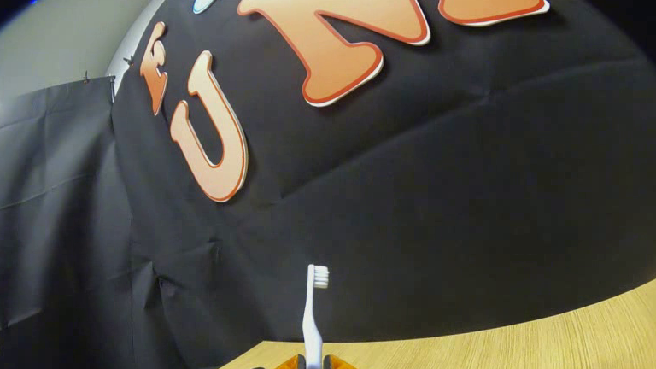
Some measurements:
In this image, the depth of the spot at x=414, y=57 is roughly 25.0 cm.
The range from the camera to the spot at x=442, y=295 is 29.0 cm.
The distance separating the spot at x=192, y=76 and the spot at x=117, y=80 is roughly 72.0 cm.
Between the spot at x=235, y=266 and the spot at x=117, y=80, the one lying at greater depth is the spot at x=117, y=80.
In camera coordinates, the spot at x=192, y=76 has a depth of 47.3 cm.
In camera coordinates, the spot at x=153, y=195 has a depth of 60.5 cm.
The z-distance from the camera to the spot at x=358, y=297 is 34.4 cm.
